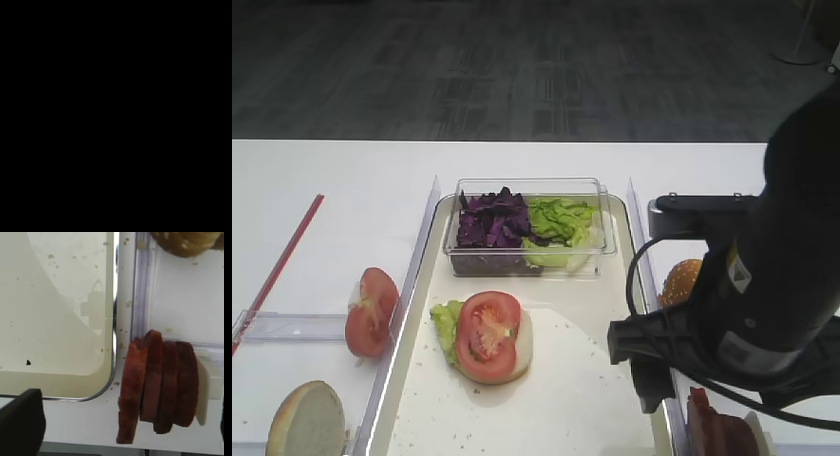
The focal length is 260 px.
What left-right shift would put the TCP in line with the tray at (42,298)?
A. left 70 mm B. right 70 mm
Answer:
A
How far does the TCP still need to travel forward to reach the level of the tray at (42,298)?
A. 101 mm B. 52 mm
Answer:
A
